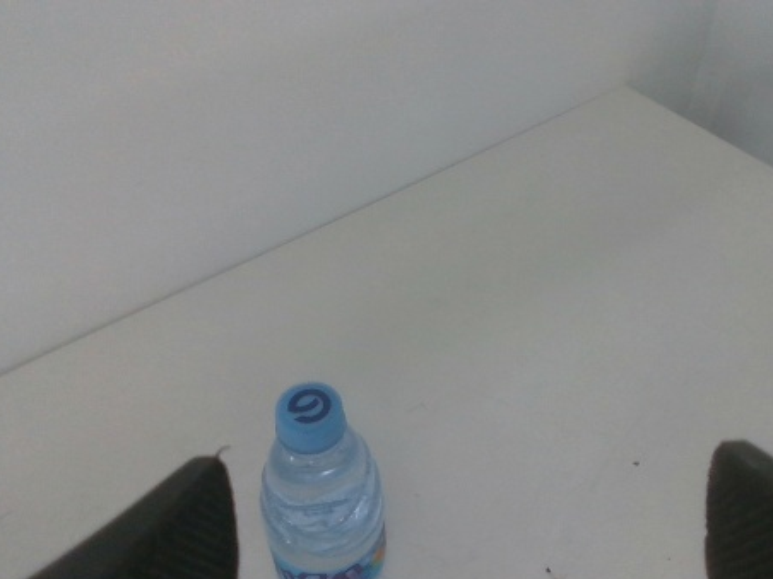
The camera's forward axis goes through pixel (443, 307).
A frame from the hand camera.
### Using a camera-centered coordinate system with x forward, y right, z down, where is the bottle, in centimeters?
[37.1, -5.9, 8.1]

